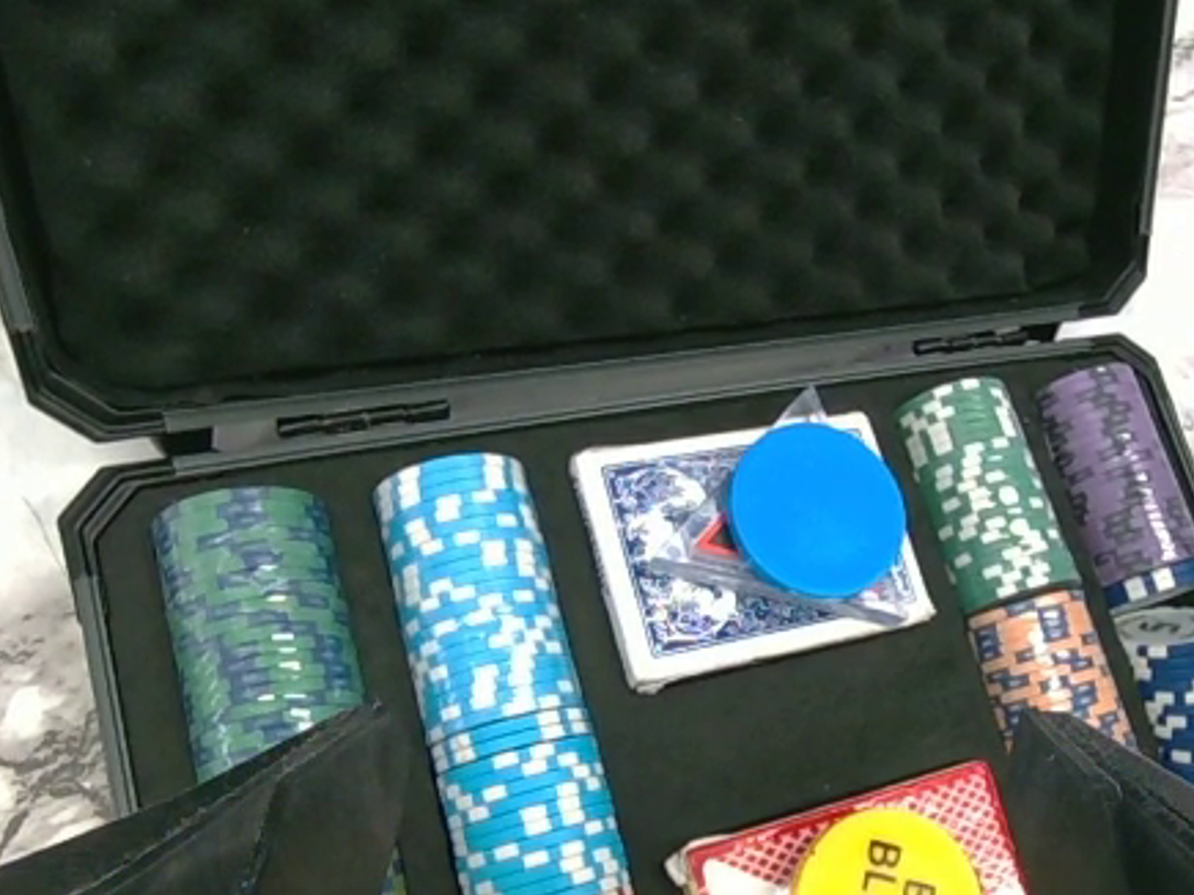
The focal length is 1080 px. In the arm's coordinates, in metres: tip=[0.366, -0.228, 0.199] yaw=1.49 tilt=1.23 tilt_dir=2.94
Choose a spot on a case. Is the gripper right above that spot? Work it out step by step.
Case: at (344, 204)
Spot straight below the gripper: (568, 835)
Offset right in the picture ≈ -0.067 m
Offset up in the picture ≈ 0.157 m
Picture right, in the arm's axes = (cos(yaw), sin(yaw)) = (cos(1.49), sin(1.49)) = (0.081, 0.997)
Picture up, in the arm's axes = (-sin(yaw), cos(yaw)) = (-0.997, 0.081)
Move = offset right · picture right + offset up · picture up = -0.067 · (0.081, 0.997) + 0.157 · (-0.997, 0.081) = (-0.162, -0.054) m
Goal = tip + move = (0.366, -0.228) + (-0.162, -0.054) = (0.204, -0.282) m
Distance to move = √((-0.162)² + (-0.054)²) = 0.171 m
Lined up (within 0.02 m)? 0.171 ≥ 0.02, so no
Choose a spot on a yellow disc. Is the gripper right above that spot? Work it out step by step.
Yellow disc: at (887, 890)
Spot straight below the gripper: (568, 835)
Offset right in the picture ≈ 0.078 m
Offset up in the picture ≈ -0.012 m
Picture right, in the arm's axes = (cos(yaw), sin(yaw)) = (cos(1.49), sin(1.49)) = (0.081, 0.997)
Picture up, in the arm's axes = (-sin(yaw), cos(yaw)) = (-0.997, 0.081)
Move = offset right · picture right + offset up · picture up = 0.078 · (0.081, 0.997) + (-0.012) · (-0.997, 0.081) = (0.018, 0.077) m
Goal = tip + move = (0.366, -0.228) + (0.018, 0.077) = (0.384, -0.151) m
Distance to move = √(0.018² + 0.077²) = 0.079 m
Lined up (within 0.02 m)? 0.079 ≥ 0.02, so no
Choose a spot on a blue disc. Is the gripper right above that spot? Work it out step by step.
Blue disc: at (813, 503)
Spot straight below the gripper: (568, 835)
Offset right in the picture ≈ 0.059 m
Offset up in the picture ≈ 0.088 m
Picture right, in the arm's axes = (cos(yaw), sin(yaw)) = (cos(1.49), sin(1.49)) = (0.081, 0.997)
Picture up, in the arm's axes = (-sin(yaw), cos(yaw)) = (-0.997, 0.081)
Move = offset right · picture right + offset up · picture up = 0.059 · (0.081, 0.997) + 0.088 · (-0.997, 0.081) = (-0.083, 0.066) m
Goal = tip + move = (0.366, -0.228) + (-0.083, 0.066) = (0.283, -0.162) m
Distance to move = √((-0.083)² + 0.066²) = 0.106 m
Lined up (within 0.02 m)? 0.106 ≥ 0.02, so no
